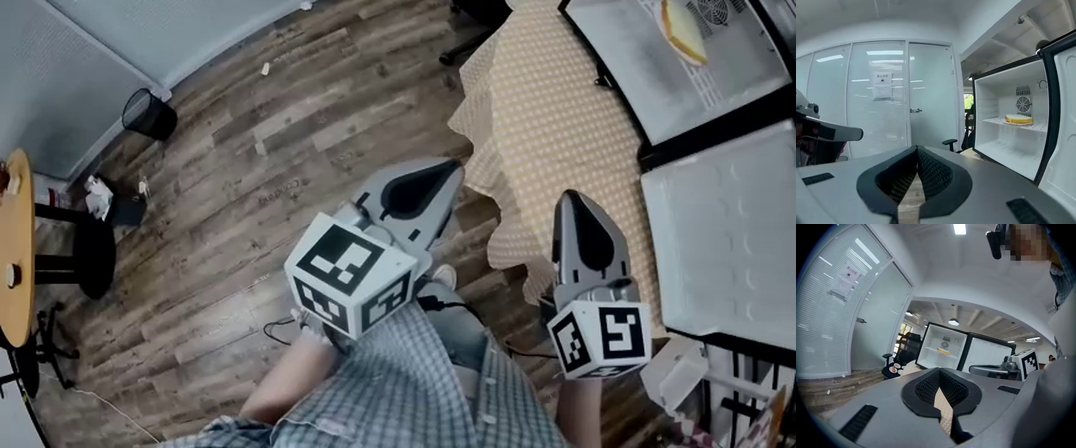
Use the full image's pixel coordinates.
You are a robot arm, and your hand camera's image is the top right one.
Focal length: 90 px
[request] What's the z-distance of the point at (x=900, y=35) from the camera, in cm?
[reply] About 136.9 centimetres.
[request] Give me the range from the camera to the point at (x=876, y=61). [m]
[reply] I'd say 1.285 metres.
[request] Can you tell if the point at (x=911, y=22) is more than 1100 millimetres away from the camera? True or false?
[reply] true
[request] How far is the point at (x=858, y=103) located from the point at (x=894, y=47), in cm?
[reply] About 118.1 centimetres.
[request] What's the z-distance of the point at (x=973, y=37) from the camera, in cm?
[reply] Around 136.2 centimetres.
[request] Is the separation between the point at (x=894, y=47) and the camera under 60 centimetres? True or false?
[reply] false
